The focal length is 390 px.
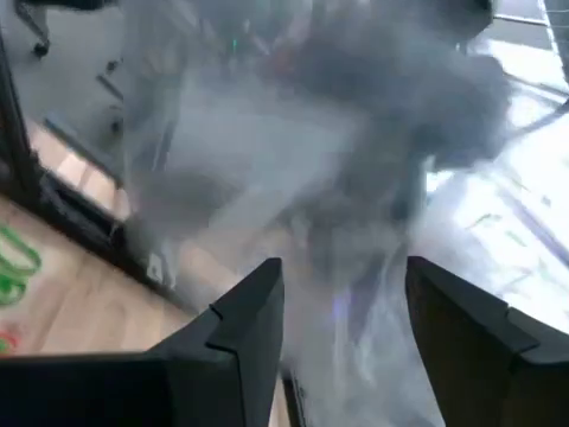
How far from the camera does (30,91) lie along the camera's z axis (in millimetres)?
1864

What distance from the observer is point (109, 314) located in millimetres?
479

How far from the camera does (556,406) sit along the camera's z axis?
0.159 ft

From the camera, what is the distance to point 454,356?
7.5 cm

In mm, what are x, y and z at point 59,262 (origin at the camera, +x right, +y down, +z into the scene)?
(-263, 58, 469)

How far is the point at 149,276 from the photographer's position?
56.9cm

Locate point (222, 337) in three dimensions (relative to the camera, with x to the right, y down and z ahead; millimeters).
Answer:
(-10, 20, 64)

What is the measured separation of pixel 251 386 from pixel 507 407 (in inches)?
1.70

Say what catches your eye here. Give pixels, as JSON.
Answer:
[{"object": "bag", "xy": [337, 203]}]

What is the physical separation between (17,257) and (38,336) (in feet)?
0.304

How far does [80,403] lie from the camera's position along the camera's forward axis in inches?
1.46

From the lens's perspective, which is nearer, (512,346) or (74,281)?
(512,346)

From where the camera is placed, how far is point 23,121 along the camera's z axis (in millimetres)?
439

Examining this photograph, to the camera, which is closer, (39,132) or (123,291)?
(123,291)

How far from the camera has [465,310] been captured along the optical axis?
2.86 inches

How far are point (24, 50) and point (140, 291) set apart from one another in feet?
6.891

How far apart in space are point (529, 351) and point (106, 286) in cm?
52.5

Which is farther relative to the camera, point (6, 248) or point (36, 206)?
point (36, 206)
